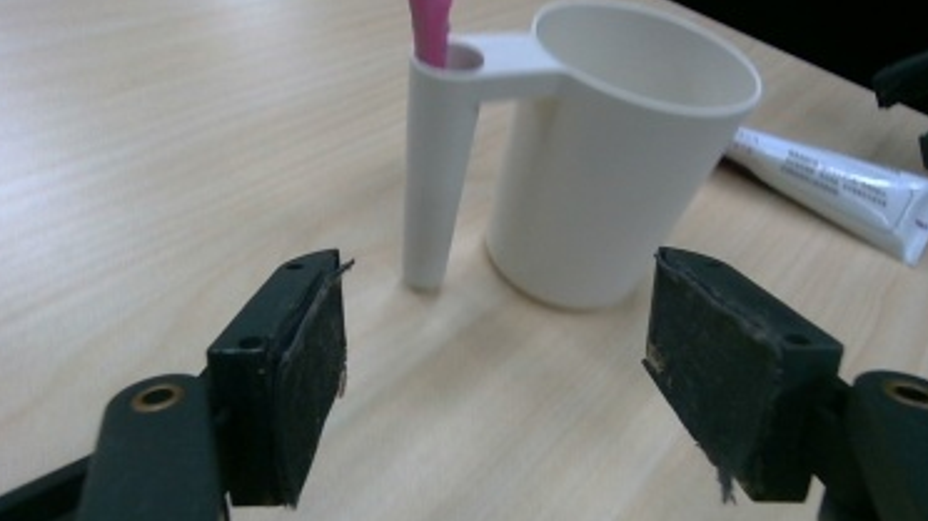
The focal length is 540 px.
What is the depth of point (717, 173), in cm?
31.0
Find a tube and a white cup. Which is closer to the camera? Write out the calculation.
Tube: pixel (886, 203), depth ≈ 27.1 cm
White cup: pixel (587, 145), depth ≈ 16.8 cm
Comparison: 16.8 < 27.1
Closer: white cup
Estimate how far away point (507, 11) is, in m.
0.427
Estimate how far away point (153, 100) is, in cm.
28.1
